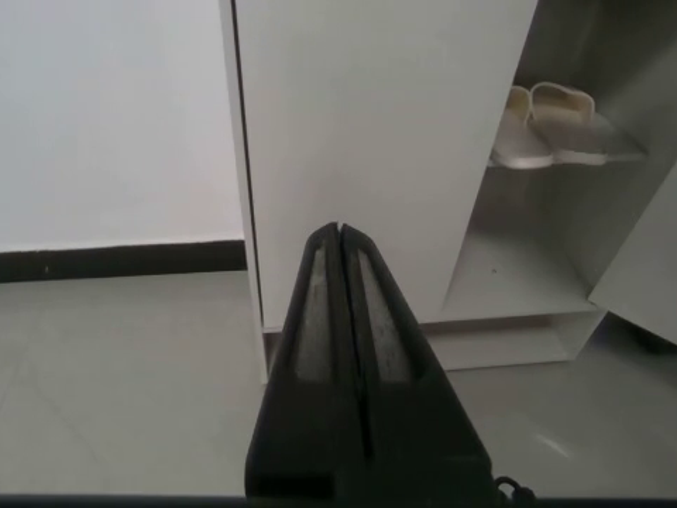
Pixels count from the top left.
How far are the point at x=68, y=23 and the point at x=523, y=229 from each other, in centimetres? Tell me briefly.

Measured point to point, the point at x=68, y=23 and the point at x=523, y=229 are 67.5 centimetres apart.

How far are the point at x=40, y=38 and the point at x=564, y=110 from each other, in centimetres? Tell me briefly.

Measured point to point, the point at x=40, y=38 and the point at x=564, y=110 are 63.0 centimetres apart.

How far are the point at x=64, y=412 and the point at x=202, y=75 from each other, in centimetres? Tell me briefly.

Measured point to point, the point at x=64, y=412 and the point at x=202, y=75 are 48.9 centimetres apart.

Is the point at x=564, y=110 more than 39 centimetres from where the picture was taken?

yep

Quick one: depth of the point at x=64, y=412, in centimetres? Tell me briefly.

From where the picture was taken, the point at x=64, y=412 is about 59.8 centimetres away.

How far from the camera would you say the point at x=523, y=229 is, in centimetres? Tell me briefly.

The distance between the lens and the point at x=523, y=229 is 72.9 centimetres.

